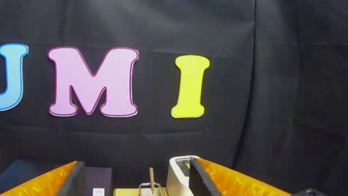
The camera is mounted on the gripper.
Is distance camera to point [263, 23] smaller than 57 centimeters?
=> no
